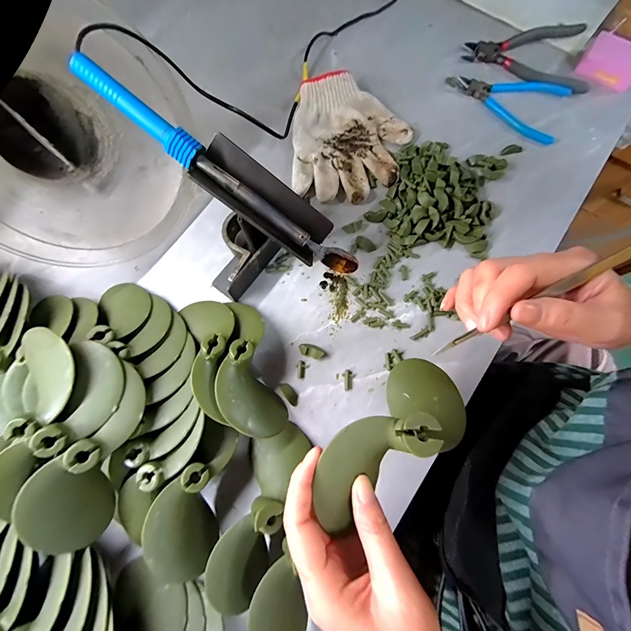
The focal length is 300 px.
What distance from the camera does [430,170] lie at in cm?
36.8

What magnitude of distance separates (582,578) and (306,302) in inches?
11.59

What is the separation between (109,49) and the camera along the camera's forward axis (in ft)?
0.862

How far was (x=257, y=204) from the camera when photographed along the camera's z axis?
0.927ft

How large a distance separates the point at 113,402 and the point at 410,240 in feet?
1.136

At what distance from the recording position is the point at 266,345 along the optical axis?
340 millimetres

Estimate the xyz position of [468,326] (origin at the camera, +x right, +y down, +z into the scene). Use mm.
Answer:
(111, 8, 220)

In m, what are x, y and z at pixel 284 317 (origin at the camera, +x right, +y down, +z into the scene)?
(-0.036, 0.002, 0.349)

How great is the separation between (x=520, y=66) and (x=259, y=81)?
0.376 metres

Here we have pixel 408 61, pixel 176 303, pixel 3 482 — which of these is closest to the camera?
pixel 3 482

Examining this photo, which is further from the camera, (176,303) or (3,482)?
(176,303)

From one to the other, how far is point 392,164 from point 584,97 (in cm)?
30.7

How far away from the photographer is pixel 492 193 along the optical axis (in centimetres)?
38.5

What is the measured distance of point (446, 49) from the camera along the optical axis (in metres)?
0.461

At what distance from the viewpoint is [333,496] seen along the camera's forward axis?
20.6 centimetres

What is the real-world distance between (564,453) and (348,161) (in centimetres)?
38.2

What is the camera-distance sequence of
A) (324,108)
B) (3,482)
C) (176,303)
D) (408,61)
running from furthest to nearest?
(408,61)
(324,108)
(176,303)
(3,482)

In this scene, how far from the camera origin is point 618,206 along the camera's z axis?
27.28 inches

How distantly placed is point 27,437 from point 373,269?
0.353 m

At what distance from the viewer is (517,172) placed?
1.286 feet

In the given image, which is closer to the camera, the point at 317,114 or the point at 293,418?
the point at 293,418

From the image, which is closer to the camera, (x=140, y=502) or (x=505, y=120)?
(x=140, y=502)

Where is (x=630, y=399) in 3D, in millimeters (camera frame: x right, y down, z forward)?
(224, 60, 215)
